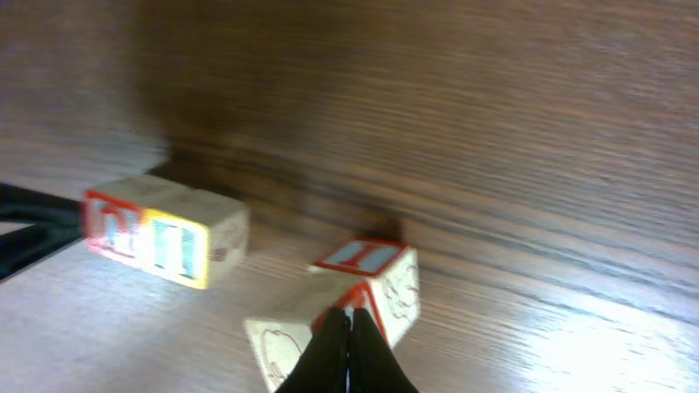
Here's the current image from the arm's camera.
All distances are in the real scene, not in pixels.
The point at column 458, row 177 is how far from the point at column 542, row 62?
roughly 48 millimeters
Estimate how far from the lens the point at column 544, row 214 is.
roughly 132 millimeters
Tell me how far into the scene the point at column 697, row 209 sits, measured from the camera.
roughly 119 millimeters
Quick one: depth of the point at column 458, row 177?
roughly 137 millimeters
